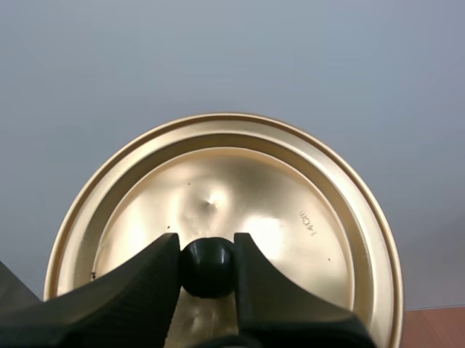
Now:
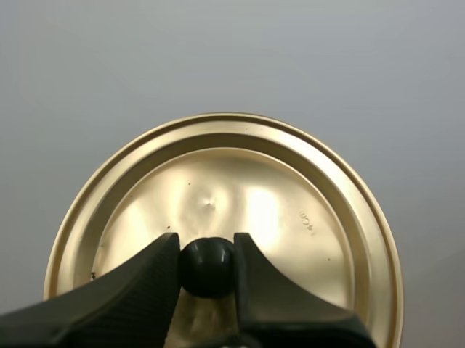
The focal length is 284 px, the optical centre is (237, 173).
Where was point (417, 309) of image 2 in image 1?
out of view
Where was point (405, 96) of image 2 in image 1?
out of view
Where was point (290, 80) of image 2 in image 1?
out of view
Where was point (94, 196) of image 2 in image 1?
moved
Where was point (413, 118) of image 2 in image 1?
out of view
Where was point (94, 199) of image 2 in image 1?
moved
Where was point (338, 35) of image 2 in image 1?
out of view
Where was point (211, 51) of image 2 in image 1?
out of view
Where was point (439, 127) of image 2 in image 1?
out of view
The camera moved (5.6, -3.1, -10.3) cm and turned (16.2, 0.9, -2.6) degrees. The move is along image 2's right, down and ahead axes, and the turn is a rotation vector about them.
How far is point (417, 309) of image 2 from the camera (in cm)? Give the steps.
Match in image 1: out of view, so can't triangulate
Depth ~ 50.3 cm
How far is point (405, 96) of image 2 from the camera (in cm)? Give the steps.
Match in image 1: out of view, so can't triangulate
Depth ~ 42.1 cm
